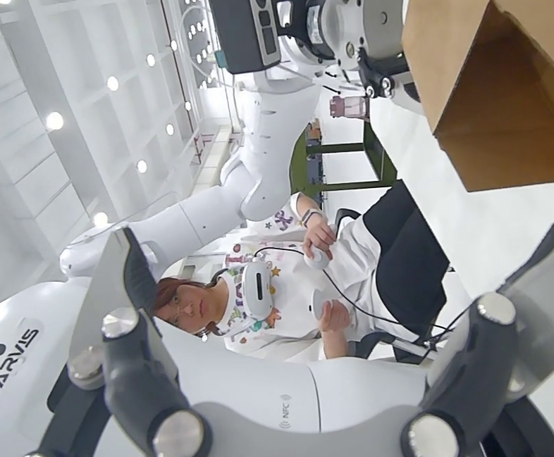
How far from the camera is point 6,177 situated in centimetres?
420.9

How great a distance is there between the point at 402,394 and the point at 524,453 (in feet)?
1.206

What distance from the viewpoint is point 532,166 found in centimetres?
16.0

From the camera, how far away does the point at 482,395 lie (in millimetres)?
60

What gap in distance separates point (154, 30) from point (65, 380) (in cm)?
785.2

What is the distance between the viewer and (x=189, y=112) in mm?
7477

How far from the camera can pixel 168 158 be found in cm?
705.6

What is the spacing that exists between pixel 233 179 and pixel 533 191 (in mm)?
421

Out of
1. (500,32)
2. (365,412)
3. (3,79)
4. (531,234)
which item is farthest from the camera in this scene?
(3,79)

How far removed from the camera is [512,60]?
0.184 metres

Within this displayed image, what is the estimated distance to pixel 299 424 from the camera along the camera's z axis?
1.245 ft

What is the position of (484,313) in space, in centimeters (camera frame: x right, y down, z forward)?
(4.6, 1.9, 7.0)

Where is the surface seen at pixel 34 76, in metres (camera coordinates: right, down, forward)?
(-3.278, -2.050, 4.591)

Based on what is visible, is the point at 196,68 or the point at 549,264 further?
the point at 196,68

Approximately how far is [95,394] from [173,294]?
0.828m

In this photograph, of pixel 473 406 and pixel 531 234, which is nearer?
pixel 473 406

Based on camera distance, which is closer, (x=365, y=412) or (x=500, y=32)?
(x=500, y=32)

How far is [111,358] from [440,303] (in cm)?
84.1

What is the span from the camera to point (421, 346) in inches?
34.78

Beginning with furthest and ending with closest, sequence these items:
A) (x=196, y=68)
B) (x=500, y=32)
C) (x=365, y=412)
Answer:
(x=196, y=68), (x=365, y=412), (x=500, y=32)

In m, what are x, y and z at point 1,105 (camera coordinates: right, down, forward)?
(-3.344, -1.483, 4.160)

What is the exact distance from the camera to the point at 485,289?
28.9 centimetres

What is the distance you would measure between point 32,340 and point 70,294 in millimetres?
79
